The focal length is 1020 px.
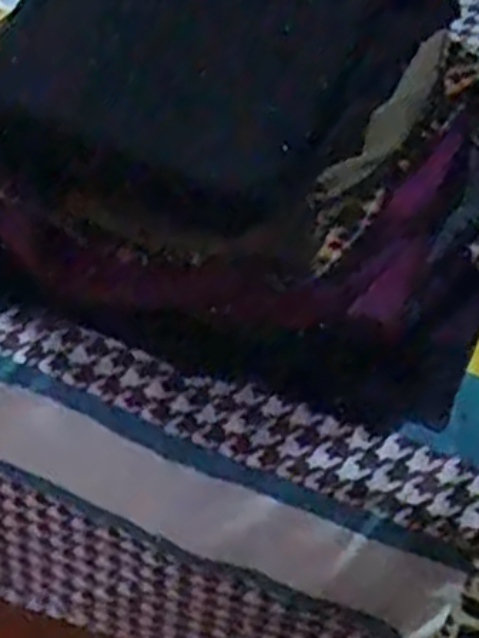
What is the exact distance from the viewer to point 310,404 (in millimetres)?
696

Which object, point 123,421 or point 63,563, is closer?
point 123,421

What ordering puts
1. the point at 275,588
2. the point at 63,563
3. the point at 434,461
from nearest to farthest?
the point at 434,461, the point at 275,588, the point at 63,563

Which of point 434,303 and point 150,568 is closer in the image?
point 434,303

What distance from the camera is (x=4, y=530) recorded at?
2.733ft

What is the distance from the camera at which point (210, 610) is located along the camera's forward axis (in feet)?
2.639

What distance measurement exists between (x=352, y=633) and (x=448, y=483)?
16.1 centimetres

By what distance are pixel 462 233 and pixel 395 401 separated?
137 millimetres

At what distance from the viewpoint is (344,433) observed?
0.692m

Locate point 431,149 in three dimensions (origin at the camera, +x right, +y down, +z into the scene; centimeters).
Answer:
(13.6, -12.1, 73.5)

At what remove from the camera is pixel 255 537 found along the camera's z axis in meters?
0.749

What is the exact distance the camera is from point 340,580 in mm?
745

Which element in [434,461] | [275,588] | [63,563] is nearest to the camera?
[434,461]

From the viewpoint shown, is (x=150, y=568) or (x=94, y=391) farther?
(x=150, y=568)

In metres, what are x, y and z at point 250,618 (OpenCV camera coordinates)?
(0.008, 0.233, 0.795)

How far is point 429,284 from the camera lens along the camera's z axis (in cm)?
70.6

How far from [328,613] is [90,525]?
19.1cm

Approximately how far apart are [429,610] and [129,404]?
257 millimetres

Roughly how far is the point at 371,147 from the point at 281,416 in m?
0.194

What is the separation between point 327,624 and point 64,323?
29.6 centimetres

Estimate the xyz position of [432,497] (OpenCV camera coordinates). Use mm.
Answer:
(126, 117, 673)

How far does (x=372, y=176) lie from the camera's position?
701 millimetres

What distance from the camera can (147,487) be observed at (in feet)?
2.432
